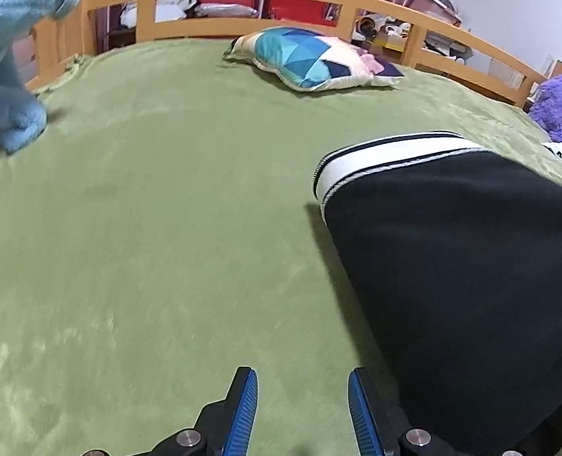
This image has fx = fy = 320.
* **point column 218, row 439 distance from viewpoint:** 7.0 centimeters.
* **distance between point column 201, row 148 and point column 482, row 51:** 127.6 centimeters.
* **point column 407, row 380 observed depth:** 15.5 centimeters.
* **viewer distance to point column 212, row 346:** 20.1 centimeters.
